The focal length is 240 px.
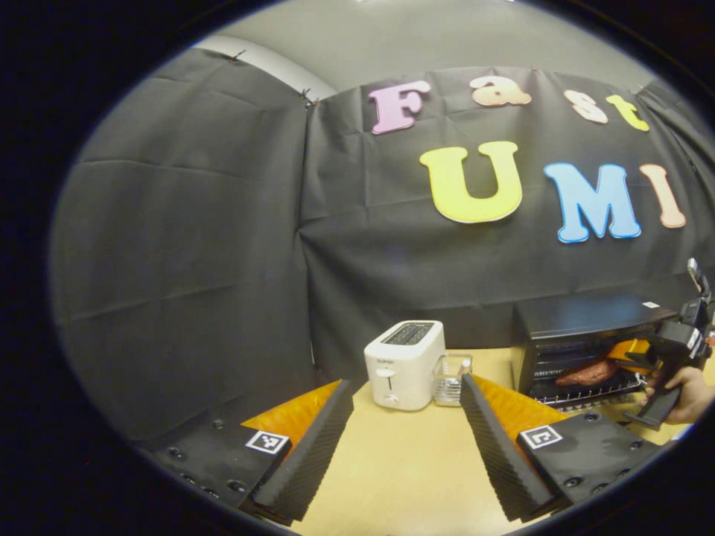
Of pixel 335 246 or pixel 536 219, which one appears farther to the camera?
pixel 335 246

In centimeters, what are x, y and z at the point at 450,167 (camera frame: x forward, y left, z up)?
(74.2, -32.2, 41.7)

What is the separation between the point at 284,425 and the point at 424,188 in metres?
0.851

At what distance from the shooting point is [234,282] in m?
0.679

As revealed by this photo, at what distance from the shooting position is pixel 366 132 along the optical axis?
3.027 ft

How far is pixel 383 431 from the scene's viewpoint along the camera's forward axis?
1.286 feet

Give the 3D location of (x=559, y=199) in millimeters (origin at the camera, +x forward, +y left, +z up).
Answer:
(545, -652, 268)

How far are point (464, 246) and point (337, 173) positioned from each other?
634 millimetres

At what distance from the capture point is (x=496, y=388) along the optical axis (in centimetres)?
10.8

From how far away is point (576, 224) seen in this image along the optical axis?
0.520m

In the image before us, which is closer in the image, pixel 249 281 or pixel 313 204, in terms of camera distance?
pixel 249 281

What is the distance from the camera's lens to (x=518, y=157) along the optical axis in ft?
2.030

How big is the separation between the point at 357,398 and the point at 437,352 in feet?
0.849

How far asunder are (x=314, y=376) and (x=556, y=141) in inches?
56.12

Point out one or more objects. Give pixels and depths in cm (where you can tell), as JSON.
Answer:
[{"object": "clear glass container", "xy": [451, 379]}, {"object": "white toaster", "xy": [403, 364], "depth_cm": 43.5}, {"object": "wooden table", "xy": [399, 461]}, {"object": "black electric oven", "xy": [585, 327], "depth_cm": 26.5}]

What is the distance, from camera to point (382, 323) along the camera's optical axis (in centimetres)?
88.8

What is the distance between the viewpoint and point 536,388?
329 millimetres

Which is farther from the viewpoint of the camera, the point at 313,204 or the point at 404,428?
the point at 313,204
